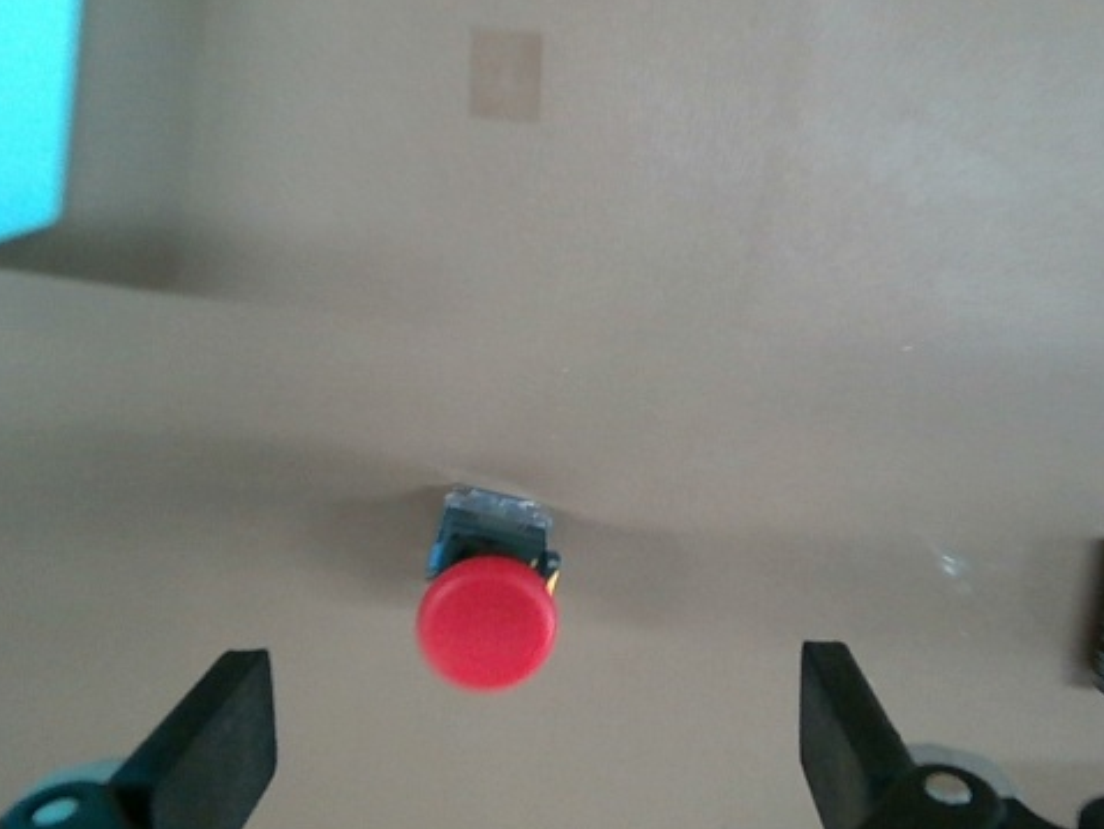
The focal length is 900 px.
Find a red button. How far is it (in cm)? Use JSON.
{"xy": [486, 617], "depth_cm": 24.7}
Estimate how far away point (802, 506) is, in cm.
33.1
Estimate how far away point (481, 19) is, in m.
0.29
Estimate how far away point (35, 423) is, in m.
0.29
